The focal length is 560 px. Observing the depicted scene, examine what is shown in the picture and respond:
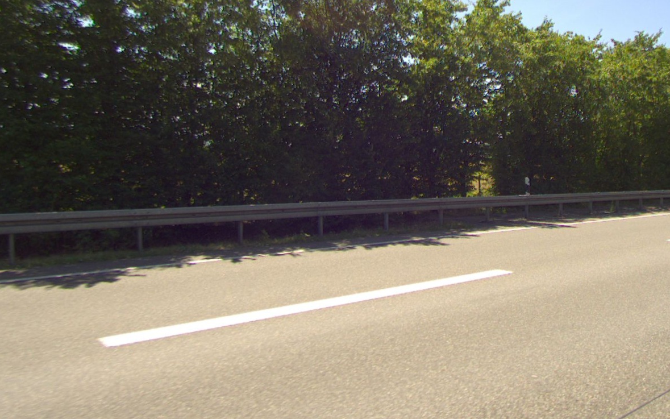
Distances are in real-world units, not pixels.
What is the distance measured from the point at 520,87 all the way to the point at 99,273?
1719cm

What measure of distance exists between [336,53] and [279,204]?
5031 millimetres

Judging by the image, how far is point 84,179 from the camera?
11.4m

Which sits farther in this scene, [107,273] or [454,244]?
[454,244]

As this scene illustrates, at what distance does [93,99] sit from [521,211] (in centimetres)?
1381

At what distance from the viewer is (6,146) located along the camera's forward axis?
36.5 feet

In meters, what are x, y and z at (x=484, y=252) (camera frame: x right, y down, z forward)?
(2.72, 0.74, 10.15)

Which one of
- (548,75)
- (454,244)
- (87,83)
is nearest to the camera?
(454,244)

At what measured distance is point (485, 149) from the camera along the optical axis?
64.1 feet

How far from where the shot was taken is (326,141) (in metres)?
14.7

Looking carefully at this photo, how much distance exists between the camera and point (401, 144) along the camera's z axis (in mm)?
16600

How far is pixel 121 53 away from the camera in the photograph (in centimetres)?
1277

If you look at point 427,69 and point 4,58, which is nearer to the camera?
point 4,58

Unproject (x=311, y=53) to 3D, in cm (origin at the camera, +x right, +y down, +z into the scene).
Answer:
(-63, -397, 1477)

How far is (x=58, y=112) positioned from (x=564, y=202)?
1877 centimetres

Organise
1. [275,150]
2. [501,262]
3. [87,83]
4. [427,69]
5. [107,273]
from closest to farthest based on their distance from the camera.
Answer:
[107,273] → [501,262] → [87,83] → [275,150] → [427,69]

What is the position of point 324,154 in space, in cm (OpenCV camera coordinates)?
(-28, -146, 1549)

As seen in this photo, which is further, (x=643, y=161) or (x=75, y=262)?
(x=643, y=161)

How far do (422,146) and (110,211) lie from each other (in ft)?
33.1

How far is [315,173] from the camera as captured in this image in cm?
1518

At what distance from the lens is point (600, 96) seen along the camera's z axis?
23885 mm

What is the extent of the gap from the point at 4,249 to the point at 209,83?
5413 millimetres

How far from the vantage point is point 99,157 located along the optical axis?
12244mm
